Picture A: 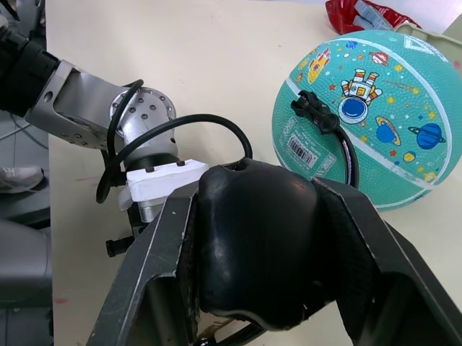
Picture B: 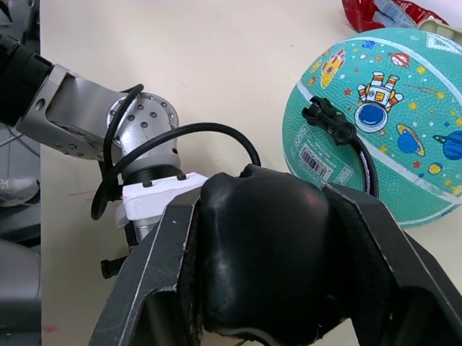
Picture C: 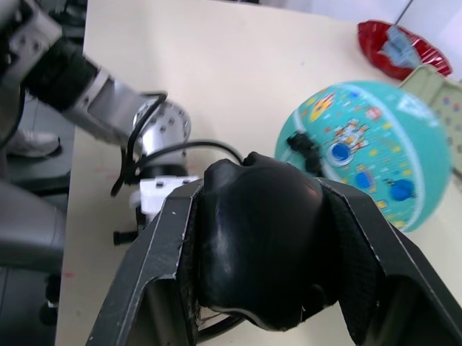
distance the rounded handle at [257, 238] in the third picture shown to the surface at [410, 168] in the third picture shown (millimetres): 209
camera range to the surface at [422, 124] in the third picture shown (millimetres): 237
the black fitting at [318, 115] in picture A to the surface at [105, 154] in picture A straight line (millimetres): 208
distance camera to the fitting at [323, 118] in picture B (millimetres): 184
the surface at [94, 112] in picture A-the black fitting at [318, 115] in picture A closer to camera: black fitting at [318, 115] in picture A
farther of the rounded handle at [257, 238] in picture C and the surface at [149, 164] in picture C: surface at [149, 164] in picture C
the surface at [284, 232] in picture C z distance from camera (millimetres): 70
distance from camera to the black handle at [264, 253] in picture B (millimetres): 69
